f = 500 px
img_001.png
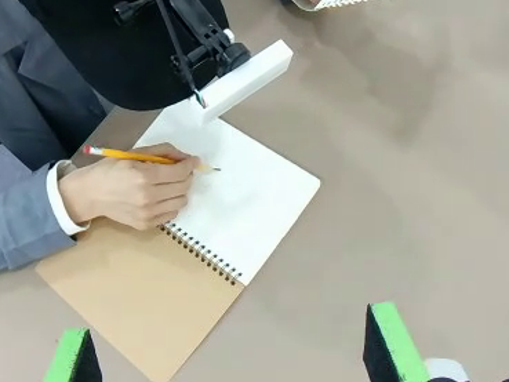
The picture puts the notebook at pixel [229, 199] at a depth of 55.4 cm.
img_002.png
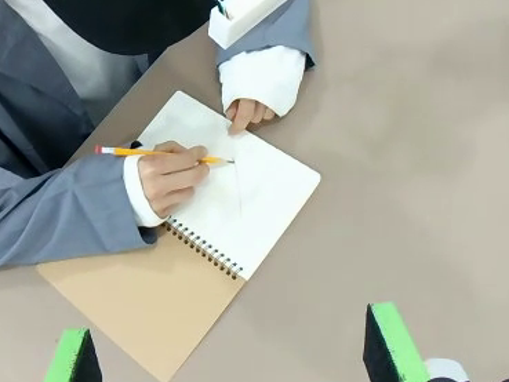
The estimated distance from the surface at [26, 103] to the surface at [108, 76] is 12.3 cm.
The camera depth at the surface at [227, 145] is 57.6 cm.
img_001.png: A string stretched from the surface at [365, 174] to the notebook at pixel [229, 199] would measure 15.6 cm.
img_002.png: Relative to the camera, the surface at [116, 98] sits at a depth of 67.4 cm.
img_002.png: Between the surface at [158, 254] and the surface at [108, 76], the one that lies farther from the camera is the surface at [108, 76].
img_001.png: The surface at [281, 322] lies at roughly 50.9 cm from the camera.
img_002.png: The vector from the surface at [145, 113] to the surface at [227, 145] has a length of 11.4 cm.
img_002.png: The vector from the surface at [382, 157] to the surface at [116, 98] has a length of 37.0 cm.
